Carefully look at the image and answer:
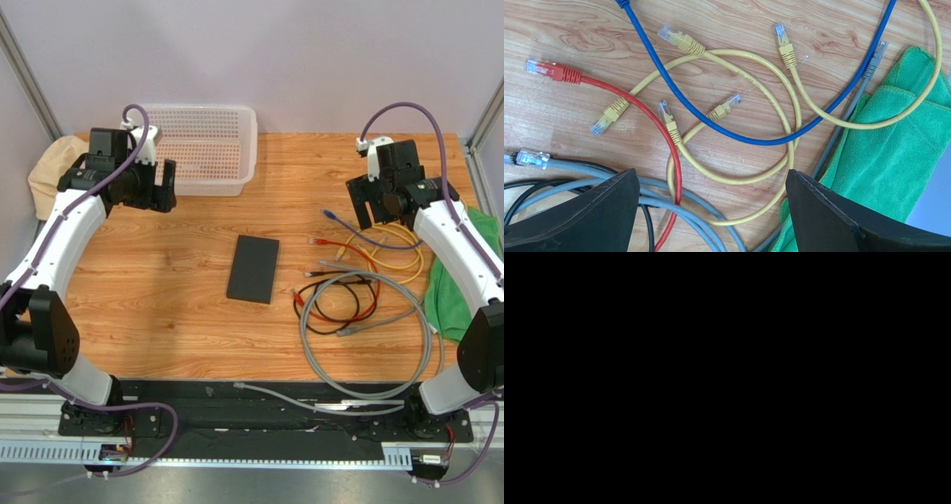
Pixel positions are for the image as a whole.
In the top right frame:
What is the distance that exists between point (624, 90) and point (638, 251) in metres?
0.167

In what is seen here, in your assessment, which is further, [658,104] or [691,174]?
[691,174]

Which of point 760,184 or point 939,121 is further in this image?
point 939,121

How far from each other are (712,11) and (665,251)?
9.86 inches

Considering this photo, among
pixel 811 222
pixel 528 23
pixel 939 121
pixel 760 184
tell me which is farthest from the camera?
pixel 939 121

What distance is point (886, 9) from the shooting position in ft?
1.139

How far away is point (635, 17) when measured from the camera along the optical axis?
26.6 cm

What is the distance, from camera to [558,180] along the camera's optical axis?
0.914 feet

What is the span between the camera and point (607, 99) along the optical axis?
0.934ft

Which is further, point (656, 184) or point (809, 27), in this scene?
point (809, 27)

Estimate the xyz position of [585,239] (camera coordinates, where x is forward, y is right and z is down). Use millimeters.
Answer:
(86, -42, 33)

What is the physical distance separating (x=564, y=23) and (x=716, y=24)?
13.8cm

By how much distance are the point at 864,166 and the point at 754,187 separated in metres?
0.127

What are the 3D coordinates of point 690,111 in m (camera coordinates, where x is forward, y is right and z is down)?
(0.283, -0.035, -0.013)

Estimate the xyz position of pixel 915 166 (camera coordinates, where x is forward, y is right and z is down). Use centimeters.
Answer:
(37.4, 22.4, 4.9)

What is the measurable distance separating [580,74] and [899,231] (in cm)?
26.1

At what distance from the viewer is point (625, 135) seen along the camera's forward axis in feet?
0.963

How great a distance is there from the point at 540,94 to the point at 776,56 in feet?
0.752

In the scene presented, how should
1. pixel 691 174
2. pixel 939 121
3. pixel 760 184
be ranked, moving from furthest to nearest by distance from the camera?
1. pixel 939 121
2. pixel 760 184
3. pixel 691 174

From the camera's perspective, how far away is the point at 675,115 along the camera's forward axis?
0.998 feet

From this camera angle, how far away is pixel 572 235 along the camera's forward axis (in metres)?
0.079

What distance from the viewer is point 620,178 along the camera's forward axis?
0.409 ft

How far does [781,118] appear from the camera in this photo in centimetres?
33.1
